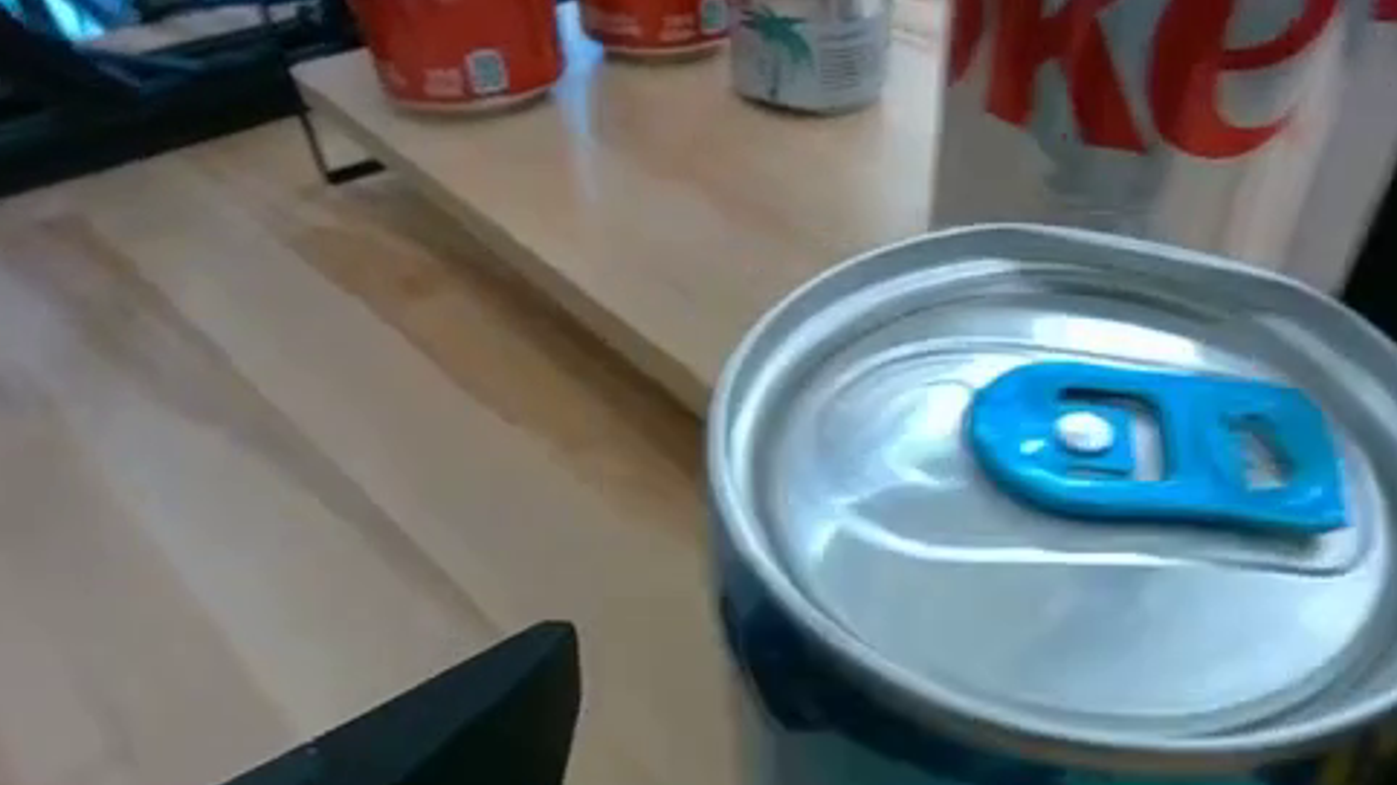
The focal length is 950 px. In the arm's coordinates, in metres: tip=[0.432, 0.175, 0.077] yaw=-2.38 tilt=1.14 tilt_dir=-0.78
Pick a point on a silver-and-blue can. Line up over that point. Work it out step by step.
Silver-and-blue can: pixel (1146, 502)
Spot straight below the gripper: (921, 677)
Error right in the picture ≈ 0.014 m
Error up in the picture ≈ -0.014 m, after correcting for the viewing angle (in raw pixels, the point is above the landing spot)
Picture right, in the arm's axes = (cos(yaw), sin(yaw)) = (cos(-2.38), sin(-2.38)) = (-0.724, -0.690)
Picture up, in the arm's axes = (-sin(yaw), cos(yaw)) = (0.690, -0.724)
Move = error right * picture right + error up * picture up = 0.014 * (-0.724, -0.690) + (-0.014) * (0.690, -0.724) = (-0.020, 0.000) m
Target = tip + move = (0.432, 0.175) + (-0.020, 0.000) = (0.412, 0.175) m
Distance to move = sqrt((-0.020)^2 + 0.000^2) = 0.02000 m
Already lined up (within 0.02 m)? 0.02000 >= 0.02, so no
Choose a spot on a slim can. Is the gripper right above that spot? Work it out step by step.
Slim can: pixel (465, 47)
Spot straight below the gripper: (921, 677)
Error right in the picture ≈ -0.130 m
Error up in the picture ≈ 0.252 m
Picture right, in the arm's axes = (cos(yaw), sin(yaw)) = (cos(-2.38), sin(-2.38)) = (-0.724, -0.690)
Picture up, in the arm's axes = (-sin(yaw), cos(yaw)) = (0.690, -0.724)
Move = error right * picture right + error up * picture up = -0.130 * (-0.724, -0.690) + 0.252 * (0.690, -0.724) = (0.268, -0.093) m
Target = tip + move = (0.432, 0.175) + (0.268, -0.093) = (0.700, 0.082) m
Distance to move = sqrt(0.268^2 + (-0.093)^2) = 0.284 m
Lined up (within 0.02 m)? 0.284 >= 0.02, so no
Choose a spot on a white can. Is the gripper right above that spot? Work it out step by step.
White can: pixel (812, 39)
Spot straight below the gripper: (921, 677)
Error right in the picture ≈ -0.020 m
Error up in the picture ≈ 0.259 m
Picture right, in the arm's axes = (cos(yaw), sin(yaw)) = (cos(-2.38), sin(-2.38)) = (-0.724, -0.690)
Picture up, in the arm's axes = (-sin(yaw), cos(yaw)) = (0.690, -0.724)
Move = error right * picture right + error up * picture up = -0.020 * (-0.724, -0.690) + 0.259 * (0.690, -0.724) = (0.193, -0.174) m
Target = tip + move = (0.432, 0.175) + (0.193, -0.174) = (0.625, 0.001) m
Distance to move = sqrt(0.193^2 + (-0.174)^2) = 0.260 m
Lined up (within 0.02 m)? 0.260 >= 0.02, so no
